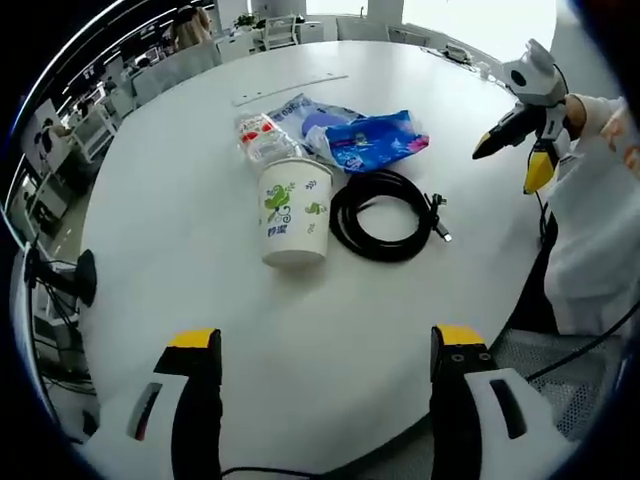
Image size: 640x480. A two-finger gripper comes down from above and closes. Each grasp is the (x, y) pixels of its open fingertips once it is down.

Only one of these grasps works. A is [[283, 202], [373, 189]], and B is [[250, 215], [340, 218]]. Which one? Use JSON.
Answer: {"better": "B", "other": "finger_hits_object"}

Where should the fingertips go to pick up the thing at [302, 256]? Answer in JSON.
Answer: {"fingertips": [[251, 220], [342, 214]]}

